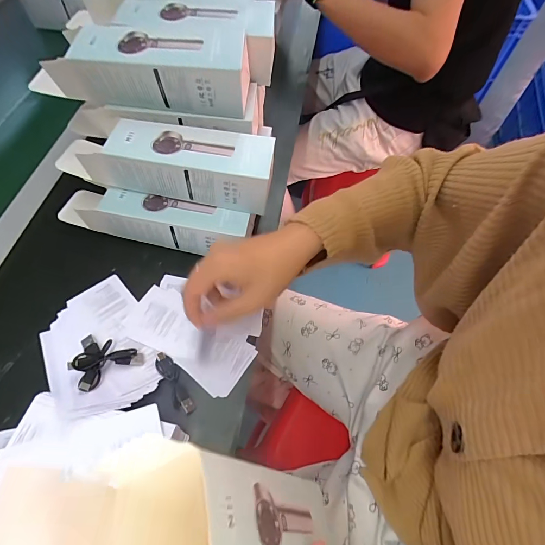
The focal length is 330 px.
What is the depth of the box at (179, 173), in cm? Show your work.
Endpoints: (70, 145), (271, 181)
Physical size ~ 21.5 cm
Apparent size = sqrt((271 - 70)**2 + (181 - 145)**2) = 204 px
Distance from the camera = focal length * physical size / apparent size = 330 * 21.5 / 204 = 34.8 cm
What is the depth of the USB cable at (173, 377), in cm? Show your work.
Endpoints: (159, 352), (190, 414)
Physical size ~ 6.7 cm
Apparent size = sqrt((190 - 159)**2 + (414 - 352)**2) = 69 px
Distance from the camera = focal length * physical size / apparent size = 330 * 6.7 / 69 = 32.0 cm
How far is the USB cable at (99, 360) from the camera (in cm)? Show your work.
Endpoints: (77, 387), (142, 354)
Physical size ~ 7.0 cm
Apparent size = sqrt((142 - 77)**2 + (387 - 354)**2) = 73 px
Distance from the camera = focal length * physical size / apparent size = 330 * 7.0 / 73 = 31.6 cm
